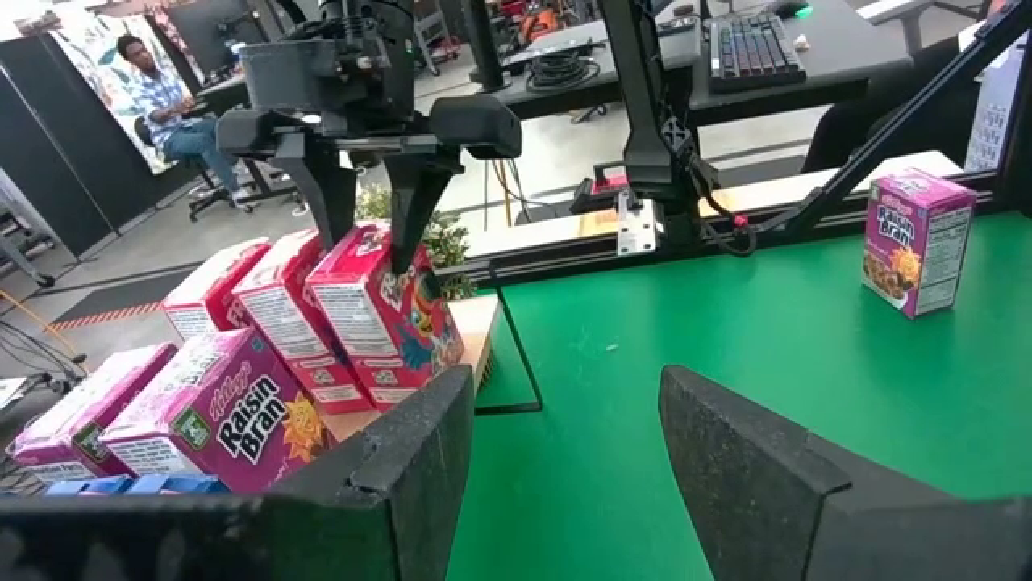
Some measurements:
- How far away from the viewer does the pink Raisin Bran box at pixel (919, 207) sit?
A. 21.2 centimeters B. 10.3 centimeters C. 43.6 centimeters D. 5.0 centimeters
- C.
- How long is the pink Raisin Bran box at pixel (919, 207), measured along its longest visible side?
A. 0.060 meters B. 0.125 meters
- B.
